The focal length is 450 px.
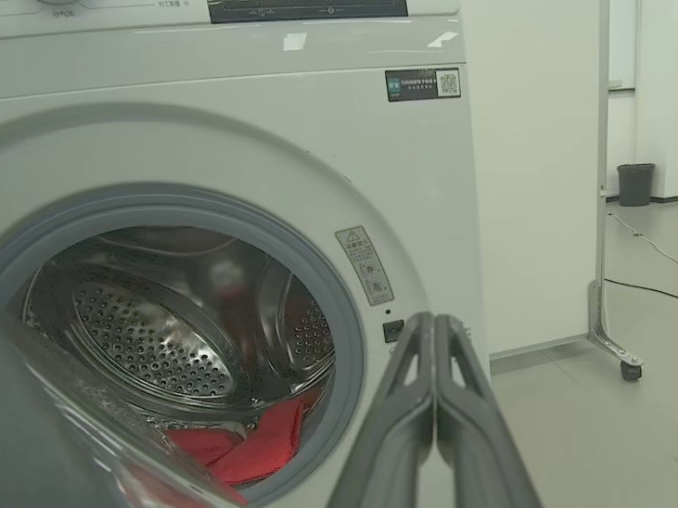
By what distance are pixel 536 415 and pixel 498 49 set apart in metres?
0.833

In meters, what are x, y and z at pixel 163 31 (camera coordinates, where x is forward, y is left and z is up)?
(0.362, 0.122, 0.159)

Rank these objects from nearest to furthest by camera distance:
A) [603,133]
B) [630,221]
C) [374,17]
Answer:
[374,17], [603,133], [630,221]

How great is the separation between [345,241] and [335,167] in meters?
0.069

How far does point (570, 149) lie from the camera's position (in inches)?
40.28

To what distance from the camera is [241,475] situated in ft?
1.536

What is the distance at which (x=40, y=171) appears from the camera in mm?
388

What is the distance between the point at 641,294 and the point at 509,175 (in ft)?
3.153

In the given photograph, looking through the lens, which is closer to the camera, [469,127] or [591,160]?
[469,127]

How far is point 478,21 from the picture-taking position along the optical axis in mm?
933

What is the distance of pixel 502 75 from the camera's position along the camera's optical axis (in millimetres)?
966

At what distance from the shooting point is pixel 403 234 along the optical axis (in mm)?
403

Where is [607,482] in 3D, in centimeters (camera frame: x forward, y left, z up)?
(73.8, -49.5, -43.1)

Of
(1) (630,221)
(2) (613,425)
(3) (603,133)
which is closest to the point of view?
(2) (613,425)

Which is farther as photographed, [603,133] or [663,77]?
[663,77]

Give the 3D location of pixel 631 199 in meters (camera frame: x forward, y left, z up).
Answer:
(2.999, -2.125, 0.414)

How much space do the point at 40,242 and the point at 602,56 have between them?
3.604 ft

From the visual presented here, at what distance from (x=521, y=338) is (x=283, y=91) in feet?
3.301

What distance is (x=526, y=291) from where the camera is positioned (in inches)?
43.80

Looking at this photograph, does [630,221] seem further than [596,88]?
Yes

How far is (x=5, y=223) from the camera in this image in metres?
0.397

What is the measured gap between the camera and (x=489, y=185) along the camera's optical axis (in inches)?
40.52

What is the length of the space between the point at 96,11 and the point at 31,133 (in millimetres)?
100
